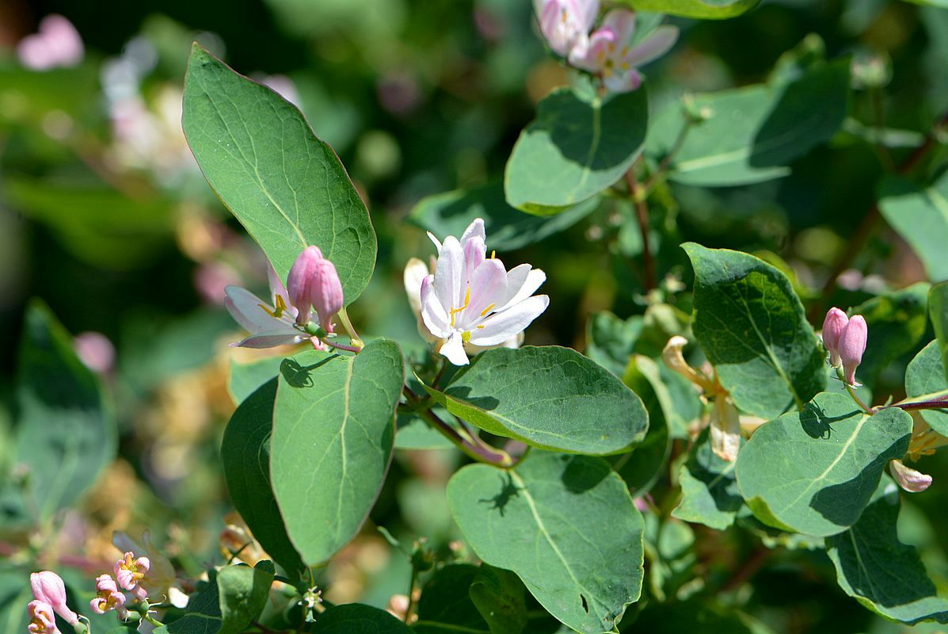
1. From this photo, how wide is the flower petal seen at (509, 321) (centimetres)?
about 0.4 cm
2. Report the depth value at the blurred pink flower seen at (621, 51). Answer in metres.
about 0.264 m
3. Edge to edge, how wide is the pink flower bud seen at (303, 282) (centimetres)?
about 0.4 cm
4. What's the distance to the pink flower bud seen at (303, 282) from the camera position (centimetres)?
about 21.4 cm
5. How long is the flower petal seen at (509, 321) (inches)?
about 0.6 in
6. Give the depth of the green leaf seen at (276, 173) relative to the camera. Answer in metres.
about 0.229 m
